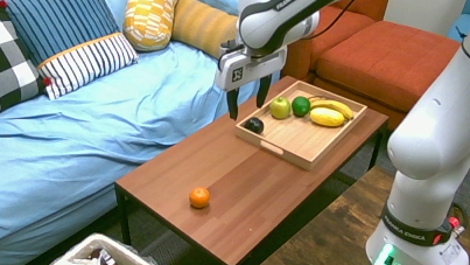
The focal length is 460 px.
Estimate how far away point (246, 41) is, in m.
0.884
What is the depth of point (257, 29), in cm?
85.5
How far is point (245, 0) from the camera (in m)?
0.956
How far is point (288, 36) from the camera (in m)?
0.875
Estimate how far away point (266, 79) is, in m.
1.121
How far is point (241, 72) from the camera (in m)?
1.037
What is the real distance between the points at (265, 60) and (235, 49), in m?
0.103
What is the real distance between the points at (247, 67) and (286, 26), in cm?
22.7
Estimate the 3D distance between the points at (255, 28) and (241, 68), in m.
0.185
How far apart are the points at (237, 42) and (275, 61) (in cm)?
12.7
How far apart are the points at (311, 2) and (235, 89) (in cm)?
32.3
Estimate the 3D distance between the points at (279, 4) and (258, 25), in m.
0.056
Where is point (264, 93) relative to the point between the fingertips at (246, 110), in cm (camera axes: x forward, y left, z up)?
-0.4, -4.3, 4.0
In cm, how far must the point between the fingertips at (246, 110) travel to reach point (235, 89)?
10.4
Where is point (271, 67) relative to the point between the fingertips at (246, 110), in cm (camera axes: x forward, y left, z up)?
-4.9, -5.4, 10.1
